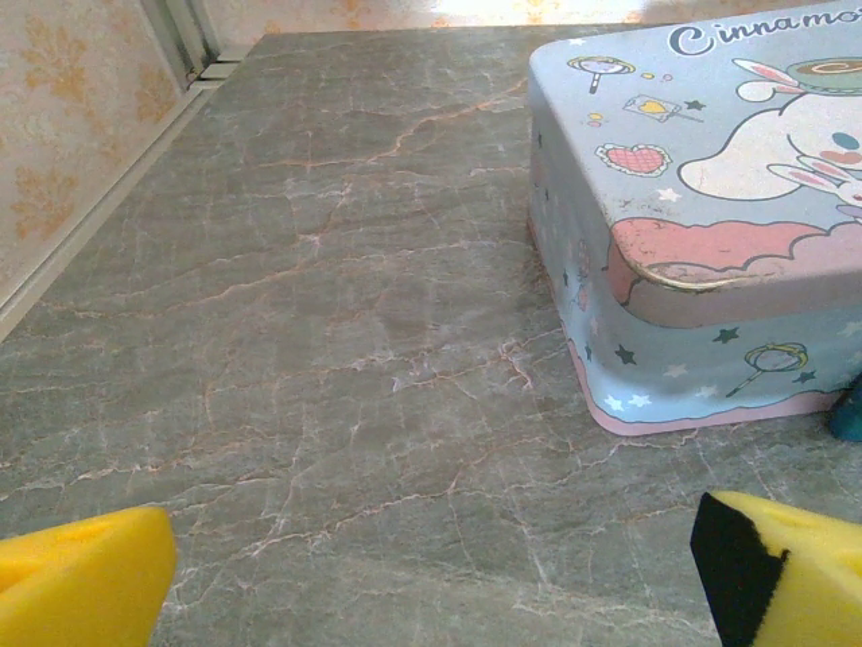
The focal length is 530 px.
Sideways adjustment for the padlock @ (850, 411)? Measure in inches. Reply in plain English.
For the padlock @ (850, 411): 5.0 inches right.
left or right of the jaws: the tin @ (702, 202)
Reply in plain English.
Right, I think.
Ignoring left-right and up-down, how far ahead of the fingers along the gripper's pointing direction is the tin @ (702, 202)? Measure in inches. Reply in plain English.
2.6 inches or so.
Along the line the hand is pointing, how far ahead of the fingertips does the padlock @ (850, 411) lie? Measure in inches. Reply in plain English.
The padlock @ (850, 411): 2.6 inches.
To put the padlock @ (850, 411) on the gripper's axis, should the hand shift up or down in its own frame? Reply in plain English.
The gripper should go down.
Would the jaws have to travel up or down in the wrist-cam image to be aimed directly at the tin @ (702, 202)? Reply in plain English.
Should be up.
